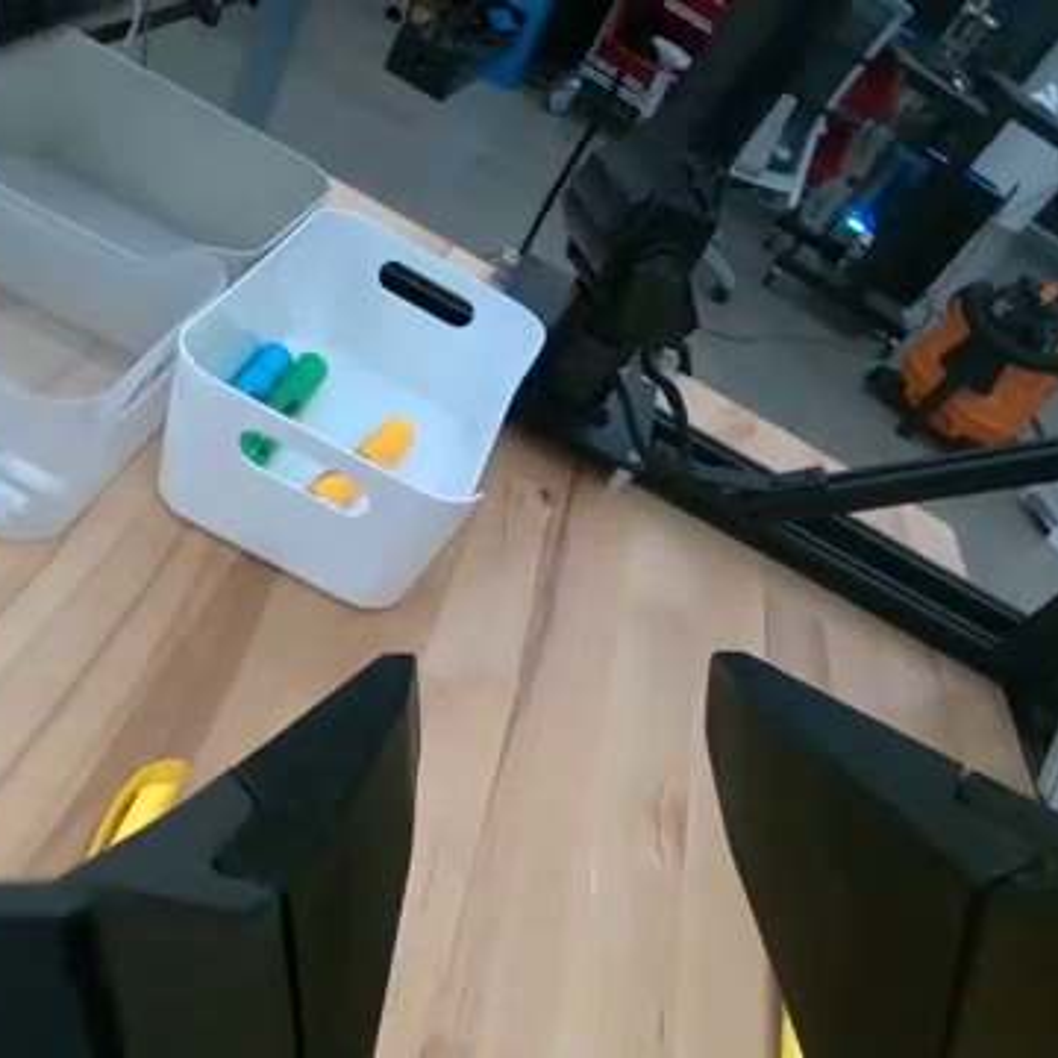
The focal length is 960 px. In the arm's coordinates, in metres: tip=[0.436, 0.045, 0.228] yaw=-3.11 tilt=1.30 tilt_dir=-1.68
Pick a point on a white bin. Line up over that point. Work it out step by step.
White bin: at (433, 368)
Going straight down, the gripper lands: below the image
Error right in the image: about 0.037 m
Error up in the image: about 0.408 m
Image right, in the arm's axes = (cos(yaw), sin(yaw)) = (cos(-3.11), sin(-3.11)) = (-1.000, -0.032)
Image up, in the arm's axes = (-sin(yaw), cos(yaw)) = (0.032, -1.000)
Move = error right * image right + error up * image up = 0.037 * (-1.000, -0.032) + 0.408 * (0.032, -1.000) = (-0.024, -0.409) m
Goal = tip + move = (0.436, 0.045) + (-0.024, -0.409) = (0.412, -0.364) m
Length of the move = sqrt((-0.024)^2 + (-0.409)^2) = 0.410 m
Lined up already (within 0.02 m)? 0.410 >= 0.02, so no
